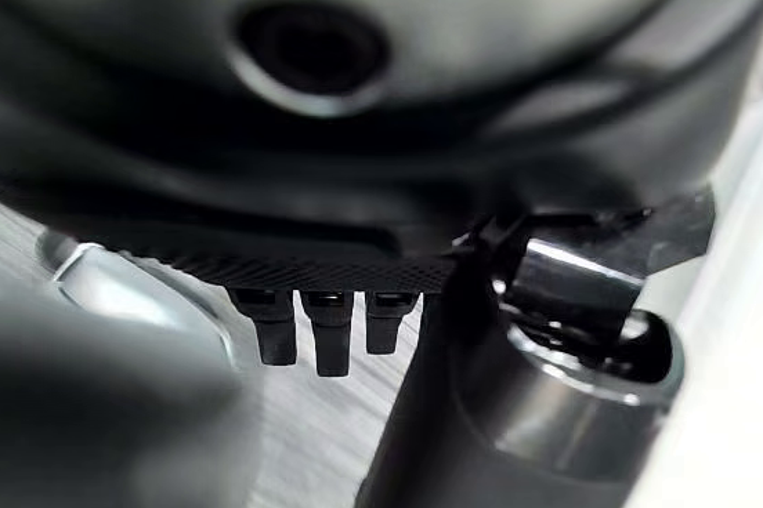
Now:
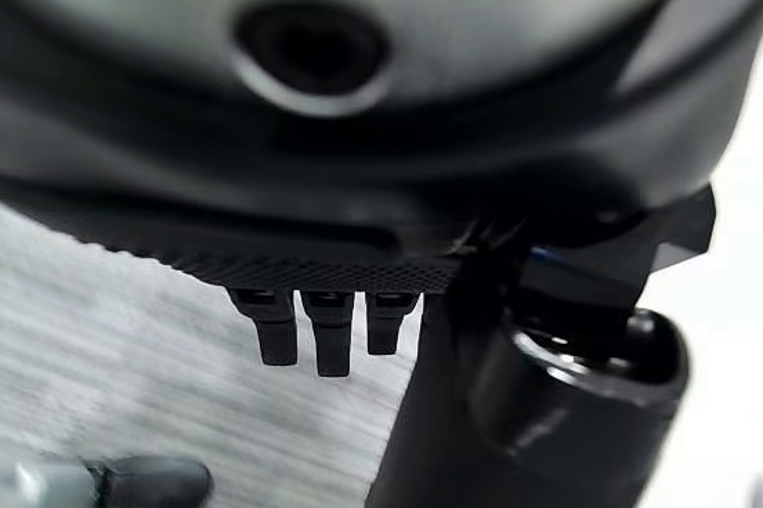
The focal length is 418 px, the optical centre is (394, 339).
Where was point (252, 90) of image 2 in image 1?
on the gripper
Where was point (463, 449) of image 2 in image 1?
on the gripper
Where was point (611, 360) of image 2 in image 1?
on the gripper
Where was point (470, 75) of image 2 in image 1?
on the gripper
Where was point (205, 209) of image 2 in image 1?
on the gripper
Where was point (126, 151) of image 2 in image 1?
on the gripper
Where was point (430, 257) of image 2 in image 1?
on the gripper
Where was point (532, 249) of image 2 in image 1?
on the gripper
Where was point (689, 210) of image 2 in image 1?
on the gripper
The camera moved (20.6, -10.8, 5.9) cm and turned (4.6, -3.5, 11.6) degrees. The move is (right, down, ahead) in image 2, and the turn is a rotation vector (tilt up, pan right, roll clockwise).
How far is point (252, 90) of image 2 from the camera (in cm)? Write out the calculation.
In image 1: it moves with the camera, so can't triangulate
Depth ≈ 4.9 cm
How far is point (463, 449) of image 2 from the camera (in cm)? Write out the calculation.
In image 1: it moves with the camera, so can't triangulate
Depth ≈ 6.3 cm
